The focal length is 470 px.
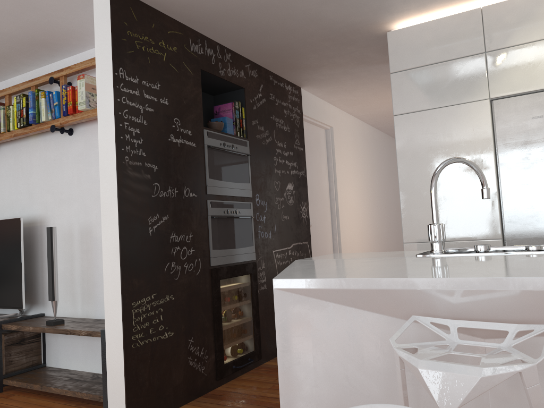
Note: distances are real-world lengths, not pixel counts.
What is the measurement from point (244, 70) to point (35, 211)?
2064mm

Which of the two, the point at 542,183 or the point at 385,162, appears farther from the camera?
the point at 385,162

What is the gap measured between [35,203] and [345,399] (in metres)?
3.24

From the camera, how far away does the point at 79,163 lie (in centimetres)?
360

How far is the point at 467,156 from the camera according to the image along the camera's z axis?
313cm

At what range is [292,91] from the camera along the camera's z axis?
464 cm

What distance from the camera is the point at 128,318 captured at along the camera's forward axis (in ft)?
8.54

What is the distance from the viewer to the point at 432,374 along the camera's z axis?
1.10 metres

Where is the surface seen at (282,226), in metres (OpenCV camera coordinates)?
(0.09, 0.20, 4.23)

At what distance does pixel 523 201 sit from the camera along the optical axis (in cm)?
297

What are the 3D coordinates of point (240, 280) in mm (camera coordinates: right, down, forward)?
(-236, 582, 3572)

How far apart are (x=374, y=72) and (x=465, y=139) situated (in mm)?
1613

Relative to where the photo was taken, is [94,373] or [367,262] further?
[94,373]

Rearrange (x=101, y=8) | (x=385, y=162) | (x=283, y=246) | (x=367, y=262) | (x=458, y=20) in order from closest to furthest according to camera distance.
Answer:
(x=367, y=262)
(x=101, y=8)
(x=458, y=20)
(x=283, y=246)
(x=385, y=162)

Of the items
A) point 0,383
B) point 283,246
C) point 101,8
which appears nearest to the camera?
point 101,8

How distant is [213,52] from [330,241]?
8.81 ft

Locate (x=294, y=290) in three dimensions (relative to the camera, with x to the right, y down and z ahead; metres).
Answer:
(0.08, 0.30, 1.61)

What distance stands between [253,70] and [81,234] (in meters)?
1.93

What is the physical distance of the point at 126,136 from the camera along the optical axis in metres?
2.70

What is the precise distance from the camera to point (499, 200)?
305 cm

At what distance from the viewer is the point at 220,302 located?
332 cm

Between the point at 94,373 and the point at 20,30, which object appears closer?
the point at 20,30

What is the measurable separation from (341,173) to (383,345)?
423 centimetres
